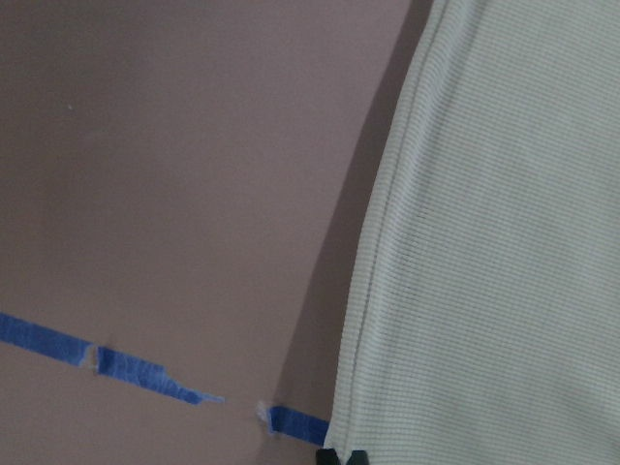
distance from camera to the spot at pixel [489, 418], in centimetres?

About 19.1 centimetres from the camera.

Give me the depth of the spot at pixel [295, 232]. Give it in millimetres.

Approximately 180 millimetres.

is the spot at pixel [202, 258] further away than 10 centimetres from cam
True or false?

true

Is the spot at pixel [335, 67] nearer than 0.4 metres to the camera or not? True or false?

true

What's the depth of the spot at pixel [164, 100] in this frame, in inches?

6.8 inches from the camera.

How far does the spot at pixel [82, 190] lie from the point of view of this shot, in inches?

The spot at pixel [82, 190] sits about 6.7 inches away.

